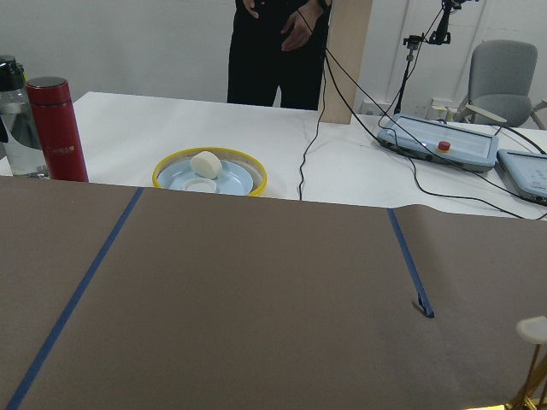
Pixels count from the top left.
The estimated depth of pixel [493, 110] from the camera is 195.5 cm.
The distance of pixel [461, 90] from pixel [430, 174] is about 182.5 cm.
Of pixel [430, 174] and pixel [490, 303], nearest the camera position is pixel [490, 303].
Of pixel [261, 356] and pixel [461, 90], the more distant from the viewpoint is pixel [461, 90].
